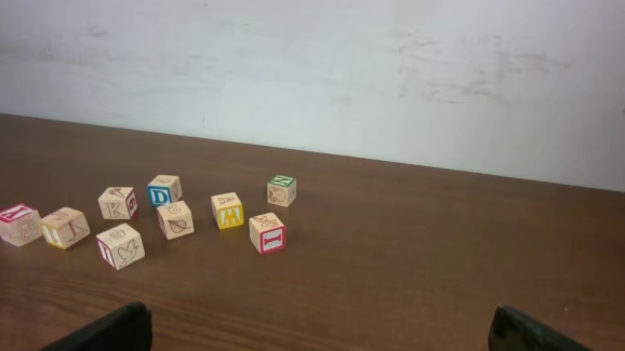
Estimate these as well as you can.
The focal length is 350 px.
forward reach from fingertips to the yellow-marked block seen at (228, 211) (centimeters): 29.2
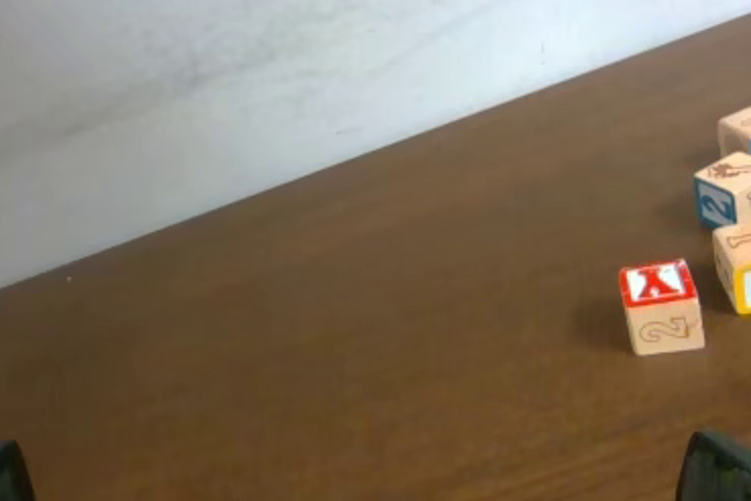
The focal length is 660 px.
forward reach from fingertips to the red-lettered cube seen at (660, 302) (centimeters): 18.1
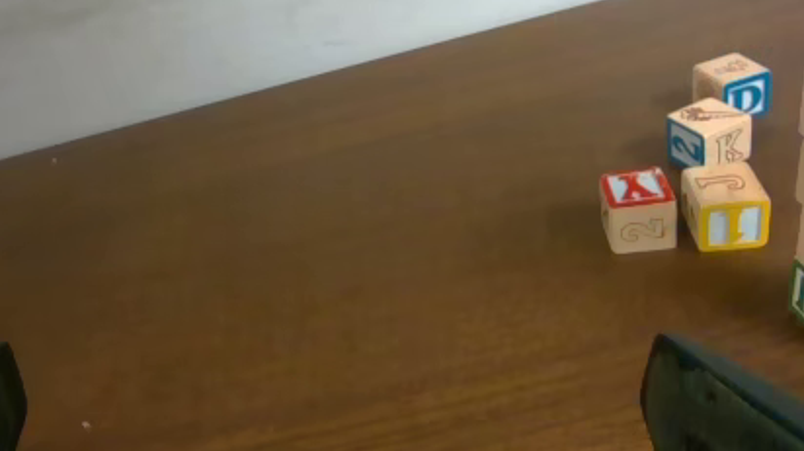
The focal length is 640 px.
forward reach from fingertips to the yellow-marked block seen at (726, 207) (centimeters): 18.3
